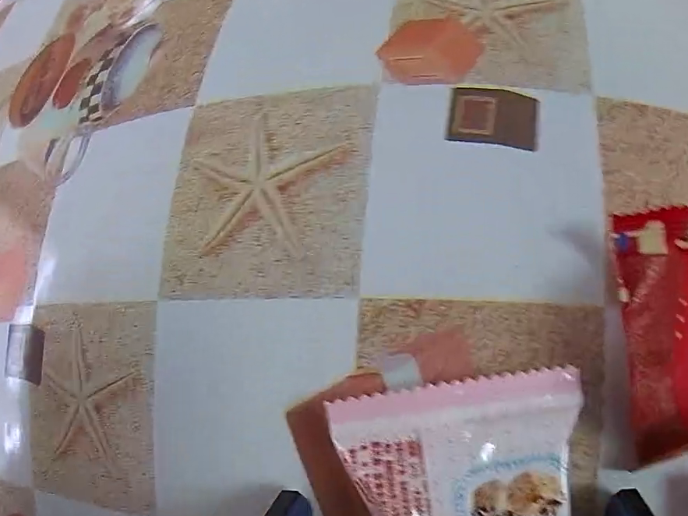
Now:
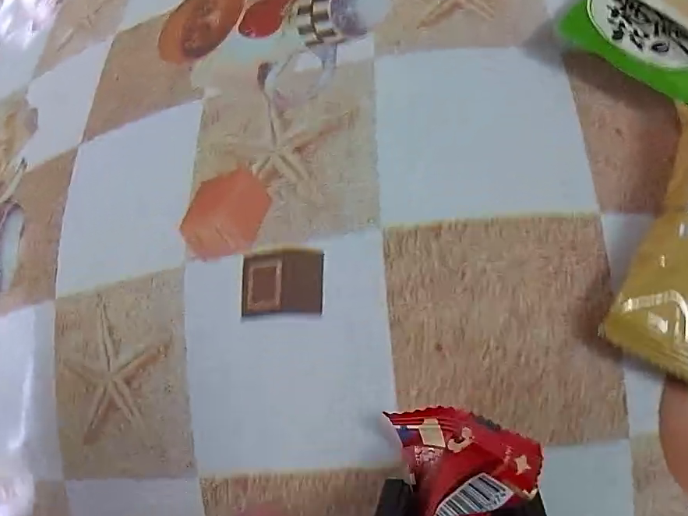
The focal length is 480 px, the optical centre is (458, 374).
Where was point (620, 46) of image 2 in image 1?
out of view
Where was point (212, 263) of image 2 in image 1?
[414, 88]
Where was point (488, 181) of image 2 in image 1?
[681, 84]
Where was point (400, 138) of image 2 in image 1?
[606, 31]
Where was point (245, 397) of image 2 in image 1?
[440, 215]
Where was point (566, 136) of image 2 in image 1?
out of view
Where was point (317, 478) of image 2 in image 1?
[512, 308]
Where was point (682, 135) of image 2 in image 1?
out of view
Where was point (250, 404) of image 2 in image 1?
[444, 223]
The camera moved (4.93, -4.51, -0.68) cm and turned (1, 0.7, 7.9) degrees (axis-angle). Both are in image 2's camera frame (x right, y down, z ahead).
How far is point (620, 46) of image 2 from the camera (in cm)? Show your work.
Same point in image 1: out of view, so can't triangulate
Depth ≈ 12.7 cm
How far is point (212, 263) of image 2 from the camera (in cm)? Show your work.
Same point in image 1: (414, 88)
Lens distortion: too large to triangulate
Depth ≈ 13.0 cm
